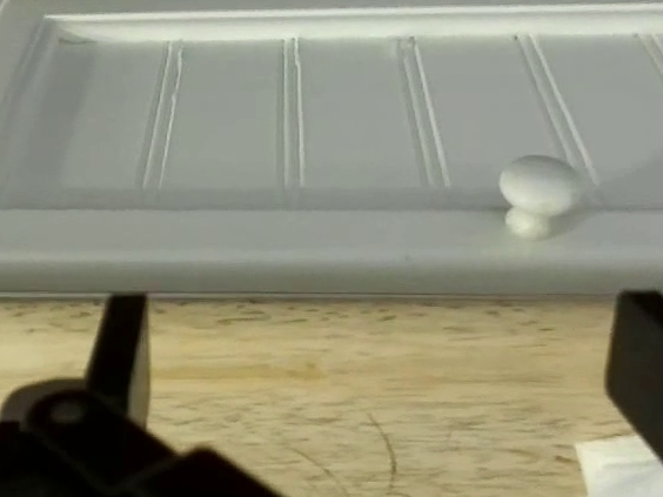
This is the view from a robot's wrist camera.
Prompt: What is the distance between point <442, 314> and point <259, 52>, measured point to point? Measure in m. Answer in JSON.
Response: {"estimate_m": 0.206}

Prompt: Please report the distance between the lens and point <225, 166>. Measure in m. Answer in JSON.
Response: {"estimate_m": 0.347}

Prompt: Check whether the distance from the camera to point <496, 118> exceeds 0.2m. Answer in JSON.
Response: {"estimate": true}

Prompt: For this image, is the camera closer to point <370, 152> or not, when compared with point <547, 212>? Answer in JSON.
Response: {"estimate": false}

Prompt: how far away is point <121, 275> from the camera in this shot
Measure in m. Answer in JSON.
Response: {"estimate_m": 0.283}

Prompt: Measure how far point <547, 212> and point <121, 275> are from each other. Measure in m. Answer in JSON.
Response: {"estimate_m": 0.143}

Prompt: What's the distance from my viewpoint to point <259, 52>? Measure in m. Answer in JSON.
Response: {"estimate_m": 0.424}

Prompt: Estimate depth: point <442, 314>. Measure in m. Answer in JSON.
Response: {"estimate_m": 0.269}

